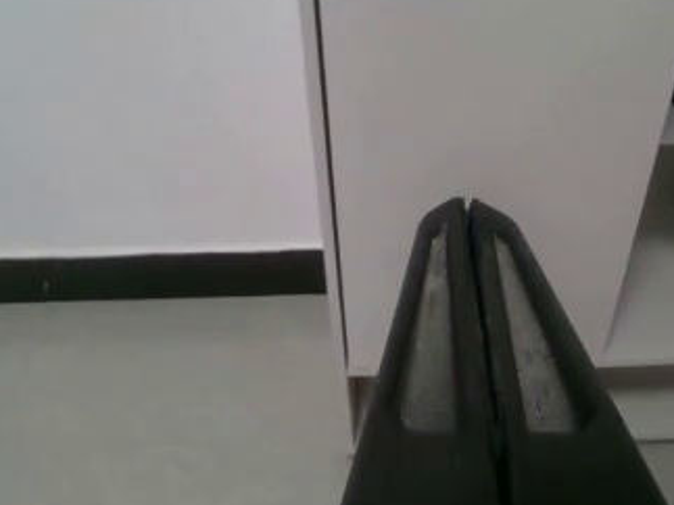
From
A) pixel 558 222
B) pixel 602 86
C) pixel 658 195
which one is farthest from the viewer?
pixel 658 195

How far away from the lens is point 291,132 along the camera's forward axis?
30.92 inches

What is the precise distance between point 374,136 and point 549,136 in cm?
12.3

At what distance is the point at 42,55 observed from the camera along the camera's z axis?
73.9 cm

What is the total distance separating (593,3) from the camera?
409 mm

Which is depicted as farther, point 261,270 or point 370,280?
point 261,270

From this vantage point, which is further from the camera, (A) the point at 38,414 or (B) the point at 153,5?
(A) the point at 38,414

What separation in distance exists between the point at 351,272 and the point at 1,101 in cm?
46.9

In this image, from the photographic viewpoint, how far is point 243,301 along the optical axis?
922 mm

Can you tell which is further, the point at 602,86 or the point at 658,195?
the point at 658,195

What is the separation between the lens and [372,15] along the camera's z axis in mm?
414

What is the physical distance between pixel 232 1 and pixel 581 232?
1.353ft

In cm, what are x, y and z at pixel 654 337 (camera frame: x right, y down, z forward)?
(31.4, 8.4, 65.0)

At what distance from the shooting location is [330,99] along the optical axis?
44.8 centimetres

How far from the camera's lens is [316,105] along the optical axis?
44.6 centimetres

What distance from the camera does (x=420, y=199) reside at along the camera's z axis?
50.2cm

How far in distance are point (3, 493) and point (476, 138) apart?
2.016ft

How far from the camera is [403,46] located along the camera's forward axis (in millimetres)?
427

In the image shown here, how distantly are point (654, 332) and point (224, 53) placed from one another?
524 millimetres

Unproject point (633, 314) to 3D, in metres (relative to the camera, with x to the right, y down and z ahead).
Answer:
(0.304, 0.063, 0.675)

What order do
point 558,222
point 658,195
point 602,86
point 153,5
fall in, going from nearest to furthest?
point 602,86
point 558,222
point 153,5
point 658,195

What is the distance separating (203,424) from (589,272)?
0.462m

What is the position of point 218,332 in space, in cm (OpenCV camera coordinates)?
(-14.7, 10.1, 88.4)
